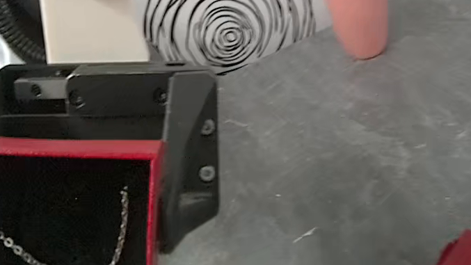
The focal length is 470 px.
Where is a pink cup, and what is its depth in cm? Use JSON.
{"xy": [362, 39], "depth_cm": 60.8}
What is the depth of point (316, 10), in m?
0.793
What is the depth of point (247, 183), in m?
0.534
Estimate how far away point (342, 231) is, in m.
0.438
